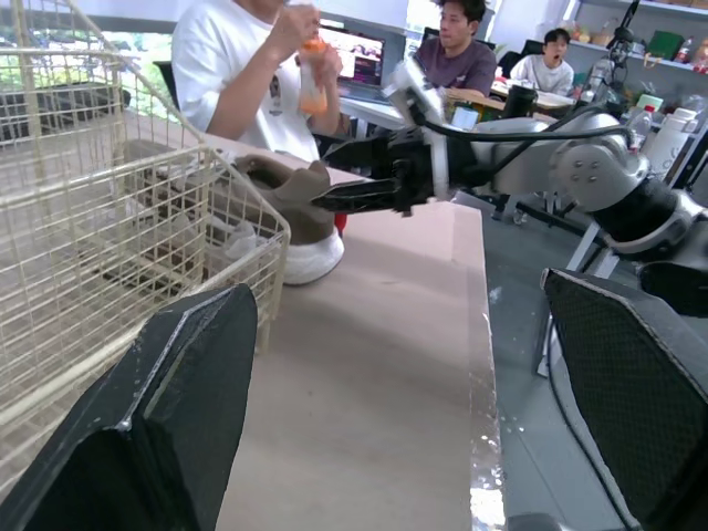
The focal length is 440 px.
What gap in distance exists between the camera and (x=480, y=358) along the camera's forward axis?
367 mm

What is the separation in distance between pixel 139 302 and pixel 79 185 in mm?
141

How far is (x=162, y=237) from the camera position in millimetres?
341

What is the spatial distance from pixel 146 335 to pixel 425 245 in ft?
1.595

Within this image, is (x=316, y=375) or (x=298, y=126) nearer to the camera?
(x=316, y=375)

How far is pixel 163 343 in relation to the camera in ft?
0.215

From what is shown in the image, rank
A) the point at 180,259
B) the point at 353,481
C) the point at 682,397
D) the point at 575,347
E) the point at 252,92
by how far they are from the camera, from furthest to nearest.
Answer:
1. the point at 252,92
2. the point at 180,259
3. the point at 353,481
4. the point at 575,347
5. the point at 682,397

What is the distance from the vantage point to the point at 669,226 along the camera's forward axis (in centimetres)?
32.7

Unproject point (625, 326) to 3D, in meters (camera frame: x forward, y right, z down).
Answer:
(0.072, 0.044, 0.010)

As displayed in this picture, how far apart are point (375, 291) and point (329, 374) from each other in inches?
5.00

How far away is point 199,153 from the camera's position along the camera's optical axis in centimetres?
27.9

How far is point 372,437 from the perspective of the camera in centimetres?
27.4

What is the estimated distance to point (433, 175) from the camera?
0.346 m

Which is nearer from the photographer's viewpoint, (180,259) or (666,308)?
(666,308)

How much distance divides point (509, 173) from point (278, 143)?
0.741 metres

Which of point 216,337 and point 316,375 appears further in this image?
point 316,375

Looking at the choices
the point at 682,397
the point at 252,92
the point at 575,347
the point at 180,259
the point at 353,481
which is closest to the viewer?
the point at 682,397

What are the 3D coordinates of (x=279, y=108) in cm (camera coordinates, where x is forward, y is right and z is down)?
(97.8, -17.4, -35.0)

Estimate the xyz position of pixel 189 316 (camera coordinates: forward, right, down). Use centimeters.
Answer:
(7.2, -2.8, 0.9)

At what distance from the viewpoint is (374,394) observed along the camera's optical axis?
30.8 centimetres

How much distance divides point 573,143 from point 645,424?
0.974ft

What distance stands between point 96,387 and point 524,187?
0.342 meters

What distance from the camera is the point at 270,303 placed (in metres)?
0.323
